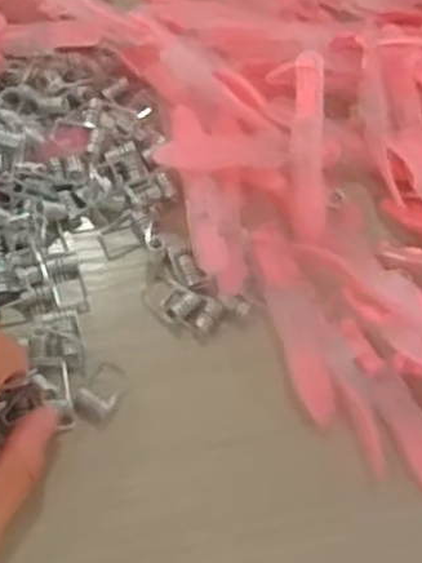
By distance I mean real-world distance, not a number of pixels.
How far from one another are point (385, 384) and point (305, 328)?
0.037 m

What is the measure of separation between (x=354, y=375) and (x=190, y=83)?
0.451 feet

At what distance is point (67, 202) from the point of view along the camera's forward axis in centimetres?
35.8

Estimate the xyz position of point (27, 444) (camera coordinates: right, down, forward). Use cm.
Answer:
(-6.6, 5.8, 30.4)

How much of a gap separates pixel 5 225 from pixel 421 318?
166mm

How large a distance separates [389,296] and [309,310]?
0.102ft

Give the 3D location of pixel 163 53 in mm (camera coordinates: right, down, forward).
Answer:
(-21, -96, 364)

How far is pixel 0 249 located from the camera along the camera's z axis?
0.346m

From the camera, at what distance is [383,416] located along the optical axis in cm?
34.1

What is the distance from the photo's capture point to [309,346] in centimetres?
34.5

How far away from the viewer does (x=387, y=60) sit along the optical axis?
38.2cm

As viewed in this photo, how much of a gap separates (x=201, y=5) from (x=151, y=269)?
0.128 m

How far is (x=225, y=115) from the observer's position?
0.365 meters

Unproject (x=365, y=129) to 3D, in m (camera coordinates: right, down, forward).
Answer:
(0.065, -0.065, 0.380)

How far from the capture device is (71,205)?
359 mm

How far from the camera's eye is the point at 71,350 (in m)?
0.332

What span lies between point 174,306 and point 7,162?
0.090 meters

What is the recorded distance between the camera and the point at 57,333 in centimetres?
33.2
